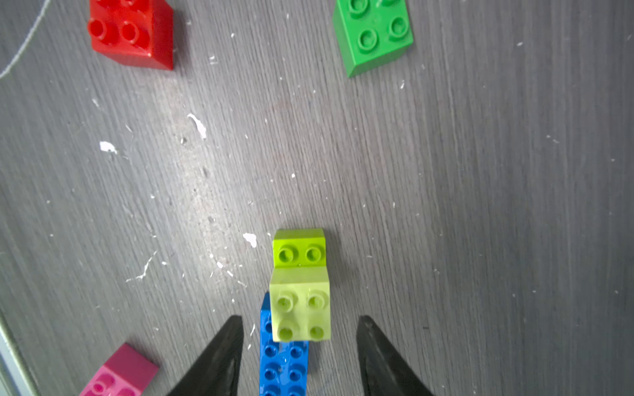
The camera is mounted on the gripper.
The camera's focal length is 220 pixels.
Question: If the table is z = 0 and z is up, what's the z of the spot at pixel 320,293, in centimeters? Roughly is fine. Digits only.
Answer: 4

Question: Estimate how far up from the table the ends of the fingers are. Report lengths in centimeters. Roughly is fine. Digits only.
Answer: 6

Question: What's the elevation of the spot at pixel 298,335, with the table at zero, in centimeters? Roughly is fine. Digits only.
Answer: 4

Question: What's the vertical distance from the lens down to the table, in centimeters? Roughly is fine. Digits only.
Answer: 14

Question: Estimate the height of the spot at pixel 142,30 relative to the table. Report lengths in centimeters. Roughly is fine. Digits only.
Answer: 2

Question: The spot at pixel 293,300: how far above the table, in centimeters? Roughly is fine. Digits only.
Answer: 4

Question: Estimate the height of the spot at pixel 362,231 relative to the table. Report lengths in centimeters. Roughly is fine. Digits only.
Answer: 0

